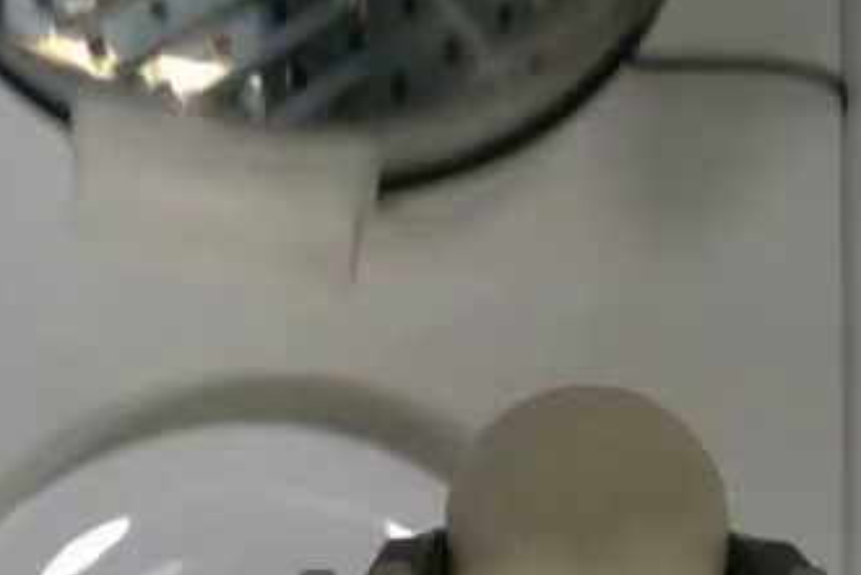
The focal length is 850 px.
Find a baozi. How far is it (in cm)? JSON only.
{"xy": [583, 506], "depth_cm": 21.4}
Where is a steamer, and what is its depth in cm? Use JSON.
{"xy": [264, 61], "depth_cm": 30.5}
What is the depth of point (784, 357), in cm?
48.5
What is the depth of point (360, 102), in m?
0.31
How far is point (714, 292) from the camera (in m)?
0.48
